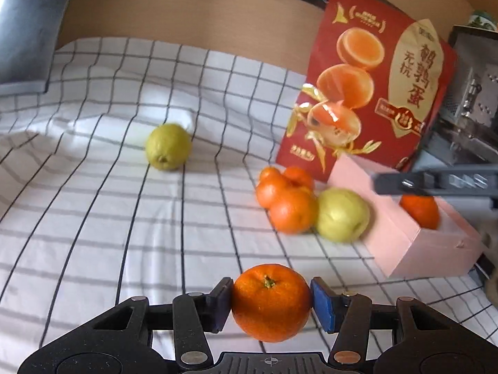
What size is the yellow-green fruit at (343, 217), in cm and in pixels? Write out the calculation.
True span ≈ 5.7 cm
Edges: (341, 243), (346, 188)
Span in pixels = √((346 - 341)² + (243 - 188)²) = 55 px
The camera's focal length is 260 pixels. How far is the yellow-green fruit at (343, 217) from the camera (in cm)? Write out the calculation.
Depth = focal length × true span / span in pixels = 260 × 5.7 / 55 = 26.9 cm
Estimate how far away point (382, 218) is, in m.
0.277
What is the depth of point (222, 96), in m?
0.402
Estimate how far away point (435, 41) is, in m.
0.314
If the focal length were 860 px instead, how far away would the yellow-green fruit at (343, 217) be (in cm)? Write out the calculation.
Depth = focal length × true span / span in pixels = 860 × 5.7 / 55 = 89.1 cm
